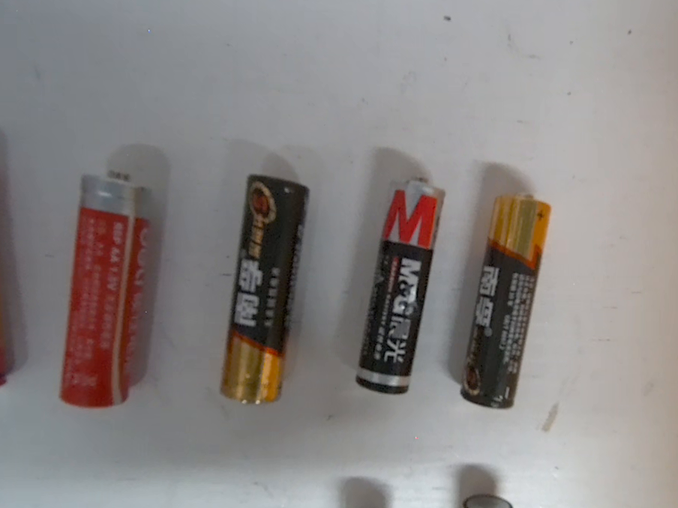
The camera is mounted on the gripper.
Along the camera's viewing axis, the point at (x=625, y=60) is 12.8 centimetres out.
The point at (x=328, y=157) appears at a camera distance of 13.1 centimetres.
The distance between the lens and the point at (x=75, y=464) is 13.1 centimetres.
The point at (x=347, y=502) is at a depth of 12.9 centimetres.
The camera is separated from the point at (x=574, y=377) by 12.8 centimetres.
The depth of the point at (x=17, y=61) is 13.3 centimetres.
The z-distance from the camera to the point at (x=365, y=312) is 13.0 centimetres.
